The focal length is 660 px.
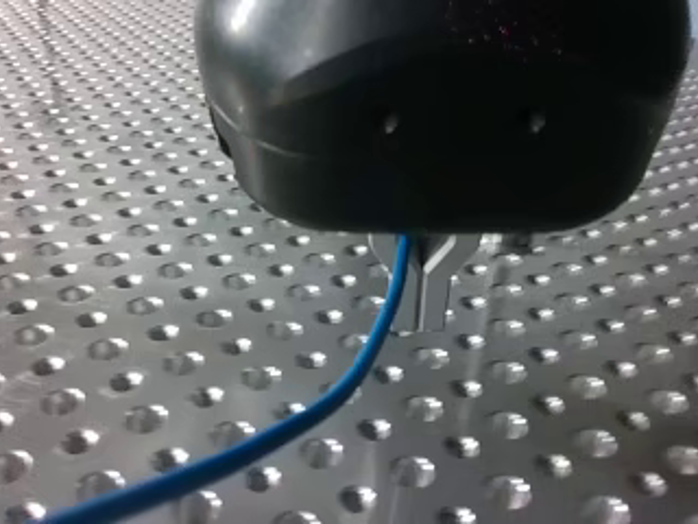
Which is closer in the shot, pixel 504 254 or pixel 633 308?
pixel 633 308

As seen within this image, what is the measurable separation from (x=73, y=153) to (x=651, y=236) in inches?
8.97

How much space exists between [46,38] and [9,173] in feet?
0.700

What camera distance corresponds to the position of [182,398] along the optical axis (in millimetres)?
155

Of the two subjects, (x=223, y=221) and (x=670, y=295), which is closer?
(x=670, y=295)

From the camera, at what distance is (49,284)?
0.192m

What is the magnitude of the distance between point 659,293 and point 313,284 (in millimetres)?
111

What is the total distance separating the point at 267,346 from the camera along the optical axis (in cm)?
17.4

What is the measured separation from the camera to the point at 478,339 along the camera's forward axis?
183 millimetres

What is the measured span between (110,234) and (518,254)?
0.446 ft

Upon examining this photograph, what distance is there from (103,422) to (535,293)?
12.9 centimetres

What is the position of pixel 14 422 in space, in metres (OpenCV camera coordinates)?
(-0.072, 0.035, 0.145)

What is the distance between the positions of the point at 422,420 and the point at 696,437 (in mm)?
65

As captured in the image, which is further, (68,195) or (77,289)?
(68,195)

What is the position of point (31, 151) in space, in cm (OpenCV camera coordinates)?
(-12.7, -4.4, 27.2)

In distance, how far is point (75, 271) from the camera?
199 millimetres

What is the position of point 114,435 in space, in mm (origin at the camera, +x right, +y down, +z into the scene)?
(-50, 37, 144)

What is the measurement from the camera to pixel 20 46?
1.331 ft

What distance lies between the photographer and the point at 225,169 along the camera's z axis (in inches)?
10.66

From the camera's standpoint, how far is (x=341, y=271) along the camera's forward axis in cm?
20.9

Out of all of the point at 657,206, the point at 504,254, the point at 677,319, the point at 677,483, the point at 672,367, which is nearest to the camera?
the point at 677,483

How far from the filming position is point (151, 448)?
0.141m

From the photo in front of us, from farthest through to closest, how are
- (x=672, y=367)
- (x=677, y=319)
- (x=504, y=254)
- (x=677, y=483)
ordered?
(x=504, y=254)
(x=677, y=319)
(x=672, y=367)
(x=677, y=483)
